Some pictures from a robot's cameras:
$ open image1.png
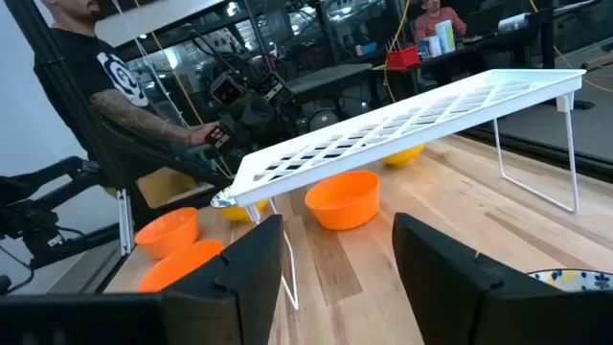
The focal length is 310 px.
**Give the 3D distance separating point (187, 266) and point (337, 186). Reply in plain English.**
Around 26.7 cm.

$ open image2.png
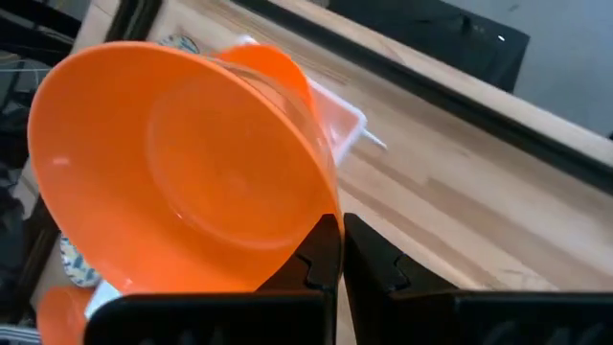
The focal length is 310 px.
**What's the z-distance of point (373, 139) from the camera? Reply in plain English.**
Looks like 37.8 cm.

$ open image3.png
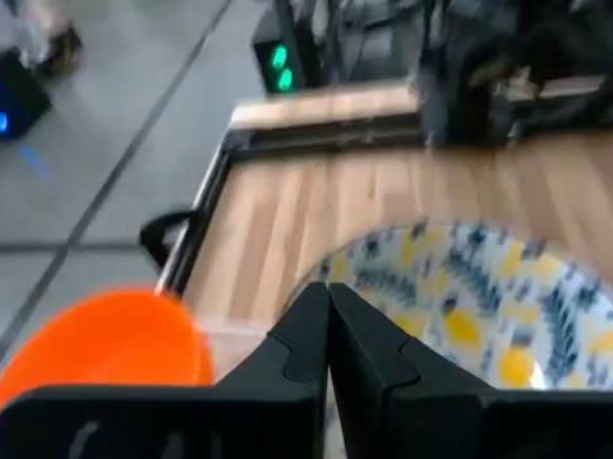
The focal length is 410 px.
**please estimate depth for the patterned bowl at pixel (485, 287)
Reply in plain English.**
It's about 19.2 cm away.

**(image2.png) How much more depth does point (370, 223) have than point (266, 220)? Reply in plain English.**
22.7 cm farther.

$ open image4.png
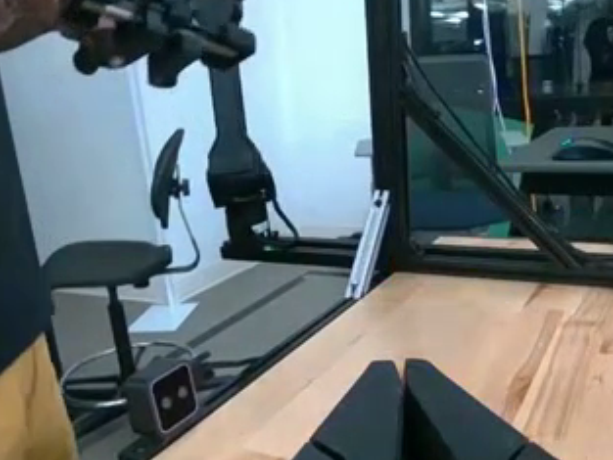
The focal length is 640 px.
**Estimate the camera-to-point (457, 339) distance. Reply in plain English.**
About 59.9 cm.

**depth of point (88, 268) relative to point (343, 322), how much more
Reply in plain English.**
Looks like 134.6 cm.

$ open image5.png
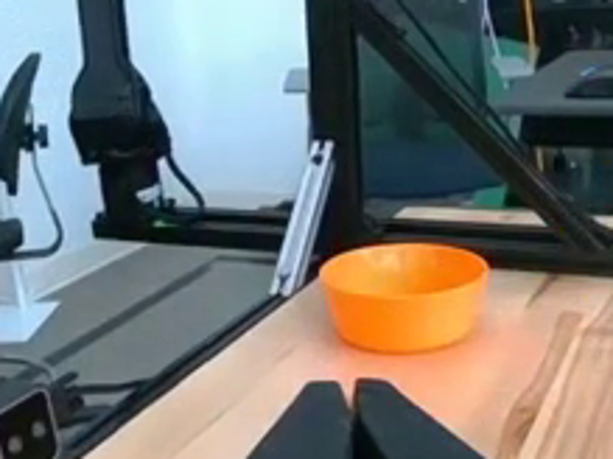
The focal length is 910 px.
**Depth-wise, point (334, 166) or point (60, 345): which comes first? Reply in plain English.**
The closer one is point (334, 166).

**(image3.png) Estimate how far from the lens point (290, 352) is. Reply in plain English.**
Around 6.7 cm.

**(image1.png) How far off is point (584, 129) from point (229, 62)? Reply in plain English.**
approx 273.7 cm

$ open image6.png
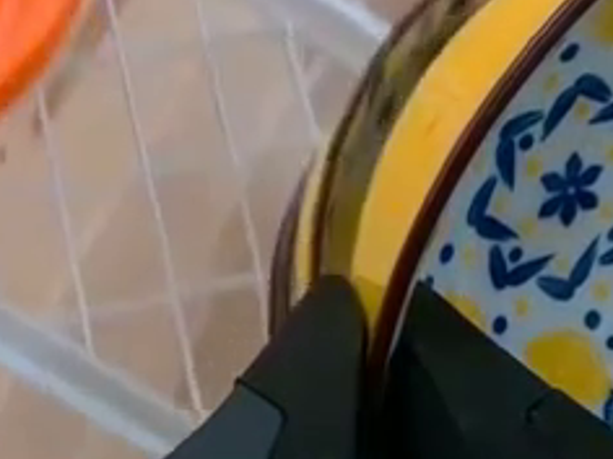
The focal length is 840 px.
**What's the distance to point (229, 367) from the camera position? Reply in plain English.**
38.5 cm from the camera.

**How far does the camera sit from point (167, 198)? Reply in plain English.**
I'd say 38.8 cm.

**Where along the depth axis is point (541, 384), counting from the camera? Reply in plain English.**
I'd estimate 7.7 cm.

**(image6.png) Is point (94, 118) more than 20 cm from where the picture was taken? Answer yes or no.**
Yes.

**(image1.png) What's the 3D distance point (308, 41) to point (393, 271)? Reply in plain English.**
It's about 156.6 cm.

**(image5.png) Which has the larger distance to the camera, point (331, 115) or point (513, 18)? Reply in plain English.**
Point (513, 18) is the farther one.

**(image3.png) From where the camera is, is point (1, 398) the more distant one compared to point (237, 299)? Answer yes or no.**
No.

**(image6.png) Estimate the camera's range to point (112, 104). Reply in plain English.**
About 38.7 cm.

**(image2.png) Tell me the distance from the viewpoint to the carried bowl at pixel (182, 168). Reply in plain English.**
Close to 14.8 cm.

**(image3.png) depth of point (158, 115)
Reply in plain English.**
About 274.5 cm from the camera.

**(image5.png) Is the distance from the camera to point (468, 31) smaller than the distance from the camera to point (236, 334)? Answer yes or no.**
No.

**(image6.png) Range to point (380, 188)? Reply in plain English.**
About 10.4 cm.

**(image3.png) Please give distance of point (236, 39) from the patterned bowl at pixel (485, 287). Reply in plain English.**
roughly 353.5 cm

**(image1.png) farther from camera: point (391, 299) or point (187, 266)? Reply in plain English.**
Point (187, 266) lies farther out.

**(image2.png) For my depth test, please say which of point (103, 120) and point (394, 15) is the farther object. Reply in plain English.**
Point (394, 15), it's more distant.

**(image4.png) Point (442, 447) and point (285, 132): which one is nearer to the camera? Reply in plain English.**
Looks like point (442, 447).

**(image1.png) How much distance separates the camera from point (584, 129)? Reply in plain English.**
That's 227.2 cm.

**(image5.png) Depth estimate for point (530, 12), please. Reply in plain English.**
Maybe 348.0 cm.

